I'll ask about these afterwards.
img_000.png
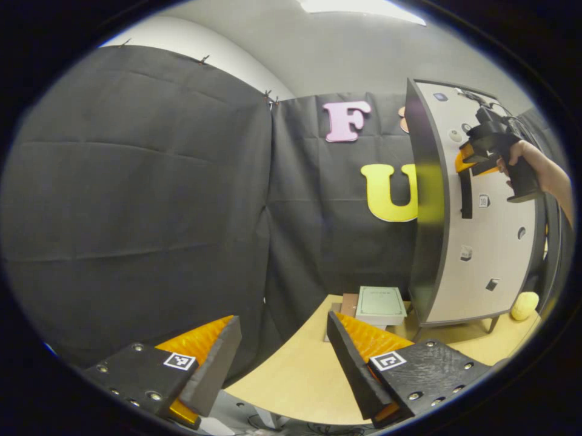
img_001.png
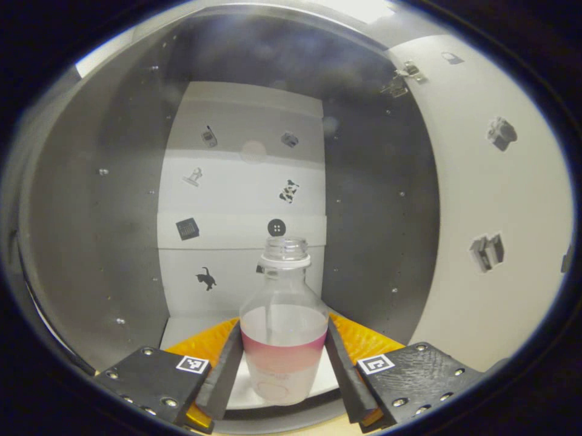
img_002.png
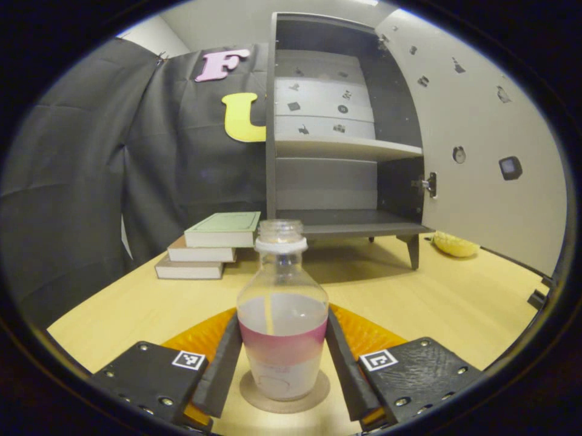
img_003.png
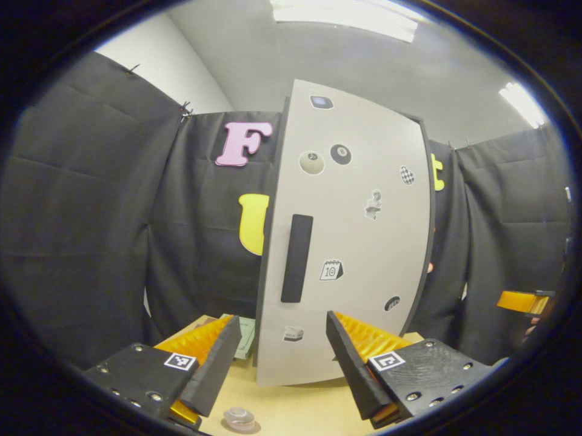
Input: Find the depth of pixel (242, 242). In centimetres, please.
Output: 88.1 cm
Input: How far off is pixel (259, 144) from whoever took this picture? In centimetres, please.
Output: 102.9 cm
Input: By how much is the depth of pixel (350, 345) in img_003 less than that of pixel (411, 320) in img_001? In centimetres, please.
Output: 12.0 cm
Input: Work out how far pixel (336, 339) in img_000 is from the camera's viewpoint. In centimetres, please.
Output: 10.9 cm
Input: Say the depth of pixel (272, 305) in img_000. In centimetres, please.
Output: 100.9 cm
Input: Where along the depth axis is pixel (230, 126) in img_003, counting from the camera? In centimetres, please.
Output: 104.7 cm
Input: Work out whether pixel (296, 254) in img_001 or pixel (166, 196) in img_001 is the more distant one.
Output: pixel (166, 196) in img_001
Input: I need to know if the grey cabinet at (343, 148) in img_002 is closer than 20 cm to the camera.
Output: no
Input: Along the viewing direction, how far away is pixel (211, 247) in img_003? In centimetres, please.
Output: 89.3 cm
